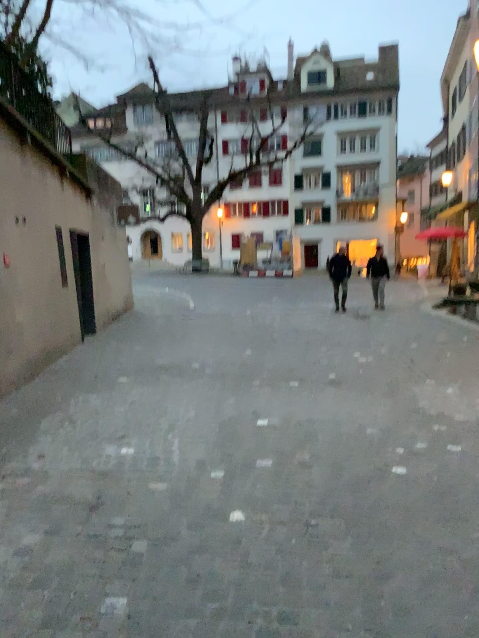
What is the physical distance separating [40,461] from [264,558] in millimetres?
1812

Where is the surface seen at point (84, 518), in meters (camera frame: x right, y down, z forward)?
(-0.79, 1.06, 2.73)

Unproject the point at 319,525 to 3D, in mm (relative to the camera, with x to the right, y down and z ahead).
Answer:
(406, 1076, 2664)

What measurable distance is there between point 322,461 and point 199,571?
1.40 meters

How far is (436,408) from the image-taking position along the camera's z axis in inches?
179

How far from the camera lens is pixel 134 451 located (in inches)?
144

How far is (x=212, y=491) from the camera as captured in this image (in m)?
3.06

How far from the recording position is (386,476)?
324 cm

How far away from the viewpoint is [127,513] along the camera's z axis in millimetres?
2783

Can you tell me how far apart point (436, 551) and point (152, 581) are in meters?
1.29

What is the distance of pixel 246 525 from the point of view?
2670 mm

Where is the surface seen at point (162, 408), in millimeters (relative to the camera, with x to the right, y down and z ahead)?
(-671, 852, 4664)

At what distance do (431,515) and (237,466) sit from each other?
122 cm

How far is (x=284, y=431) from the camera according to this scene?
409cm

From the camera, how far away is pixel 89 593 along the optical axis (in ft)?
7.03

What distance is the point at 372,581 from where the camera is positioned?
2.22 meters
